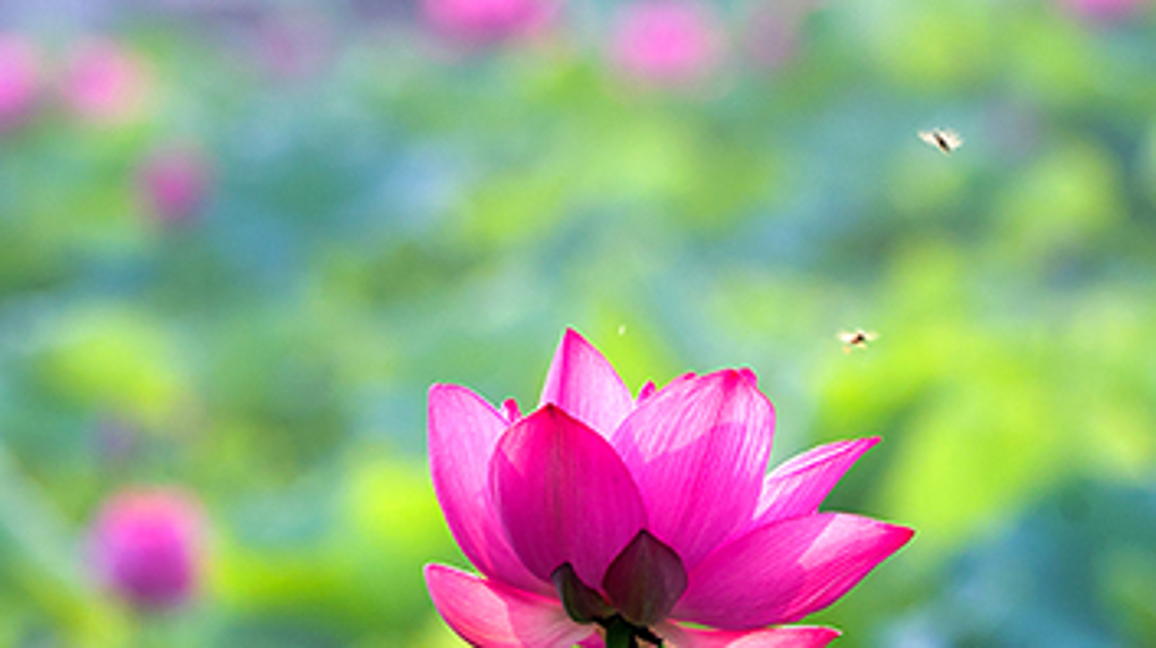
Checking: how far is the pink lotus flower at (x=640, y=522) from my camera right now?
From the viewpoint of this photo, the pink lotus flower at (x=640, y=522) is 186.3 centimetres away.

